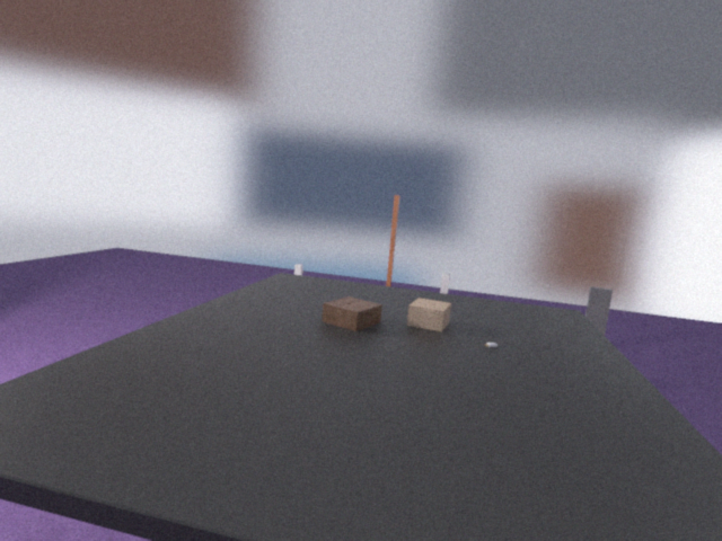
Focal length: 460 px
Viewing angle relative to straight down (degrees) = 80
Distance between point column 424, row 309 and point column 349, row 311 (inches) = 7
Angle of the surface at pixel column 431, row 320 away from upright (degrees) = 0
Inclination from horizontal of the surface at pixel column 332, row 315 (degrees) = 90
